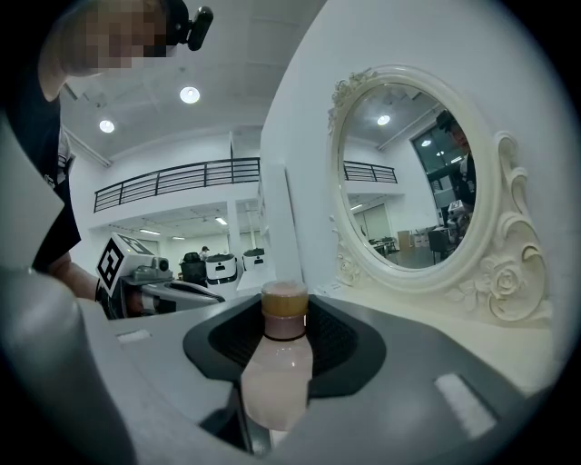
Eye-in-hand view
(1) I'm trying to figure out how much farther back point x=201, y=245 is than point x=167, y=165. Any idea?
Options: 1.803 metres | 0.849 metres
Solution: 1.803 metres
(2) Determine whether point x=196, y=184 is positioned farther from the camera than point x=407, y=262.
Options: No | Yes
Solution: Yes
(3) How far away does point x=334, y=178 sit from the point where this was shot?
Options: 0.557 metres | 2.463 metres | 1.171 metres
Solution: 0.557 metres
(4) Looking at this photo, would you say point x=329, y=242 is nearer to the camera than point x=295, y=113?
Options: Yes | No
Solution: Yes
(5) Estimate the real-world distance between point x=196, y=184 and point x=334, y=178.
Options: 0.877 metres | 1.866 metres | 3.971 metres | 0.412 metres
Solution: 3.971 metres
